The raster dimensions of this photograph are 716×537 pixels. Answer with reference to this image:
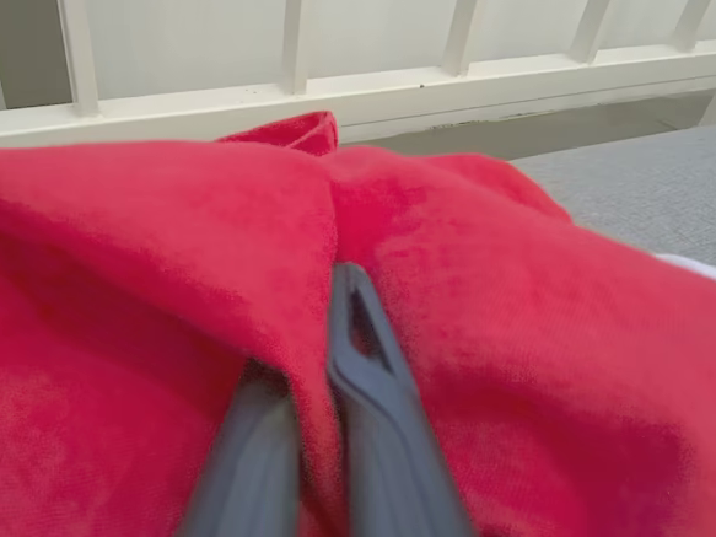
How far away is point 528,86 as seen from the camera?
709 millimetres

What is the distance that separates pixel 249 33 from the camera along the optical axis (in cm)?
55.7

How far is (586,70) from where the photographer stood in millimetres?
734

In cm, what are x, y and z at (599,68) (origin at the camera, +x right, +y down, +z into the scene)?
(29.2, -24.3, 74.2)

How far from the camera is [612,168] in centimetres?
27.8

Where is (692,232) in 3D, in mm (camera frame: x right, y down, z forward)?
(129, -14, 245)

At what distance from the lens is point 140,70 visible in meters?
0.530

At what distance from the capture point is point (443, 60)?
2.179 ft

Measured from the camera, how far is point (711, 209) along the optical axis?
257 millimetres

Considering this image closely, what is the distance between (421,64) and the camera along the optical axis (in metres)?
0.674

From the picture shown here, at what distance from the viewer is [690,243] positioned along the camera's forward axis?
0.240 m
